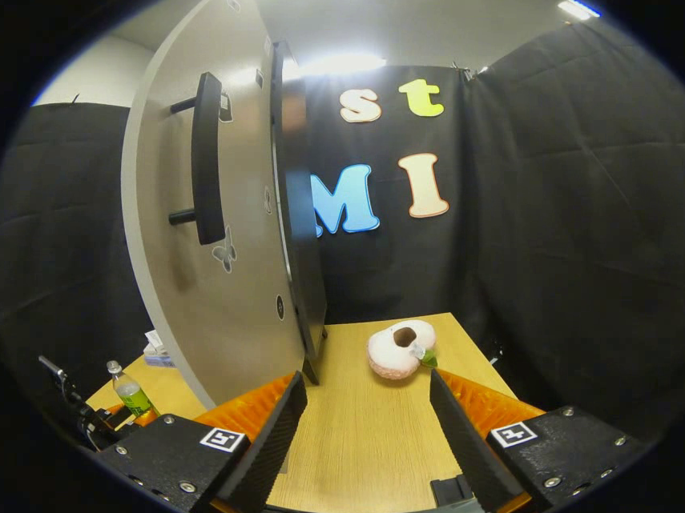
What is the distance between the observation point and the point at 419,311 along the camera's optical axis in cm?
97.9

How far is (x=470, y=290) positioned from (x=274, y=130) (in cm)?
94.0

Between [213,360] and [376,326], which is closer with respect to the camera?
[213,360]

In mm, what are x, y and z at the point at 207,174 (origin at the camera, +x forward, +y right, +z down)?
(147, -92, -62)

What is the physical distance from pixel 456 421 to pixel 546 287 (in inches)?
30.74

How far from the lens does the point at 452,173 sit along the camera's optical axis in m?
0.918

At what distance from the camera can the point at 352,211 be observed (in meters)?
0.977

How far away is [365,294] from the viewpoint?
0.998 metres

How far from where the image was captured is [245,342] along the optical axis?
0.835 feet

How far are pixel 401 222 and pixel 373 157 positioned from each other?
0.323m

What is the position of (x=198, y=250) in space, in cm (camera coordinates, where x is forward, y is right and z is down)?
(18.9, -12.0, -0.6)

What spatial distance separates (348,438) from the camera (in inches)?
15.04

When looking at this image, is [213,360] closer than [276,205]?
Yes

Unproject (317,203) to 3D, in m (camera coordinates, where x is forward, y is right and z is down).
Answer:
(0.987, -0.100, -0.236)

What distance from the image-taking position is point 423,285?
38.05 inches

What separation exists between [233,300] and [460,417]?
0.772 feet

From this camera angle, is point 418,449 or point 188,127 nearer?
point 188,127

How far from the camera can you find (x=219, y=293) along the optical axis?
219 millimetres

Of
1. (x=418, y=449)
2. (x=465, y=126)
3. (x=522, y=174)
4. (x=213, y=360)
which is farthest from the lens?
(x=465, y=126)

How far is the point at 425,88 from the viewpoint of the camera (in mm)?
913

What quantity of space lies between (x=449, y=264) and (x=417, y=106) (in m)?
0.811

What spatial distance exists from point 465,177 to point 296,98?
73.4cm

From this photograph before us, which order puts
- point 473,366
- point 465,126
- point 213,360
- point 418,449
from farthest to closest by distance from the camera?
point 465,126, point 473,366, point 418,449, point 213,360
